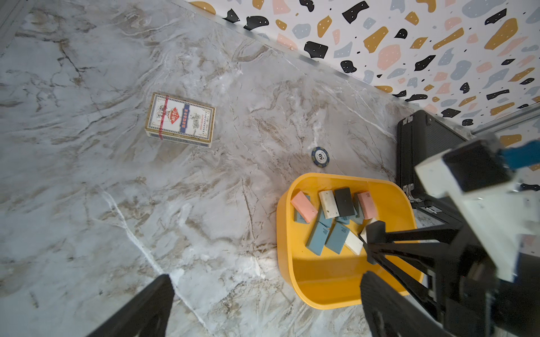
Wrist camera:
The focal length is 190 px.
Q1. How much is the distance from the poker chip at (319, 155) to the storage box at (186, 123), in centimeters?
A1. Close to 24 centimeters.

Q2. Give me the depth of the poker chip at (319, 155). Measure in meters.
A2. The depth is 0.37 meters.

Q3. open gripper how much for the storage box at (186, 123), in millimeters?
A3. I'd estimate 62 millimeters.

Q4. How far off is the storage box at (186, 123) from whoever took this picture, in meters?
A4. Approximately 0.28 meters.

